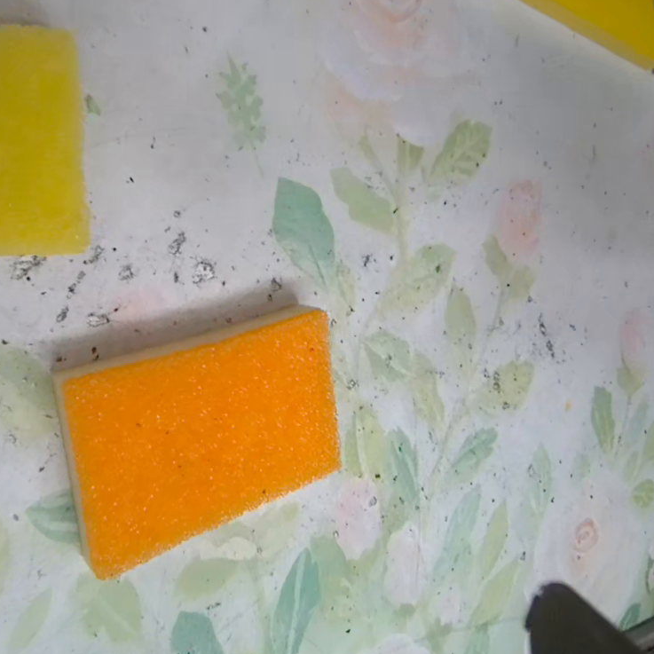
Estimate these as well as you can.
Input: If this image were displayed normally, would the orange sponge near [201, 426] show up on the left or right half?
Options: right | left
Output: left
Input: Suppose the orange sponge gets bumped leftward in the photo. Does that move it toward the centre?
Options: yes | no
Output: no
